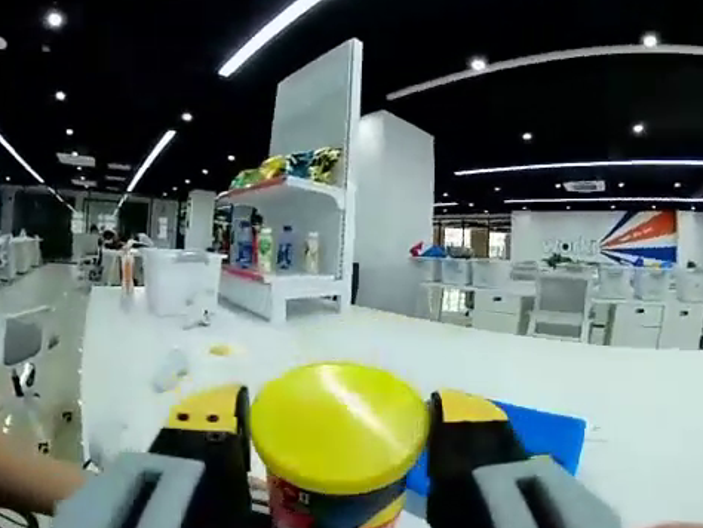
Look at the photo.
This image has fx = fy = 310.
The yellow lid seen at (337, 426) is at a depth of 8.8 centimeters.
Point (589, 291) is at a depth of 173.2 centimeters.
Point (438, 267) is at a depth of 277.6 centimeters.
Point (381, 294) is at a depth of 305.1 centimeters.
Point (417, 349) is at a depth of 87.9 centimeters.
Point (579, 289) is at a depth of 180.7 centimeters.
